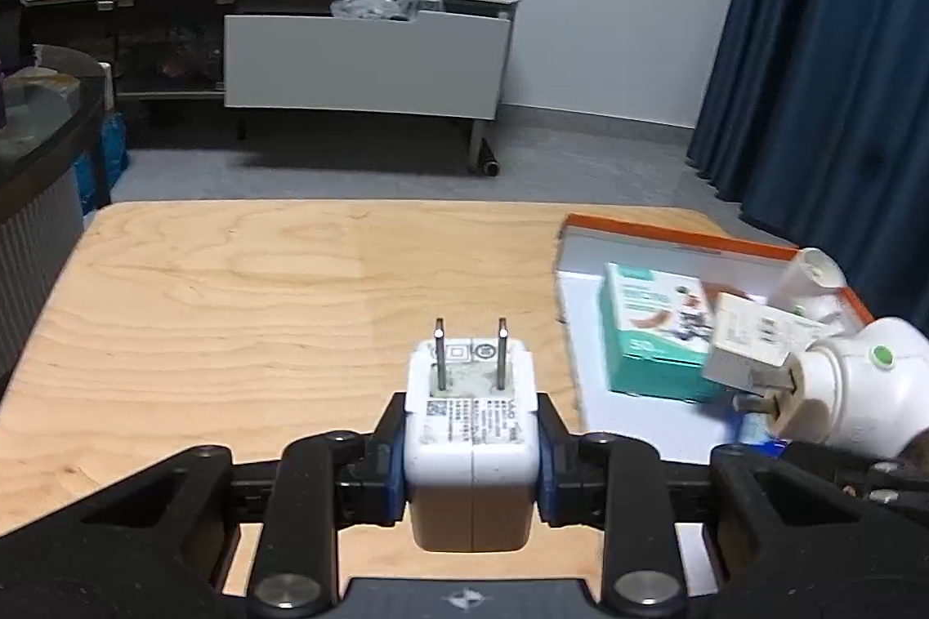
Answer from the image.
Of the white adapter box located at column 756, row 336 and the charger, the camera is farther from the white adapter box.
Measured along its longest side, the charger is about five centimetres.
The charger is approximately three centimetres in width.
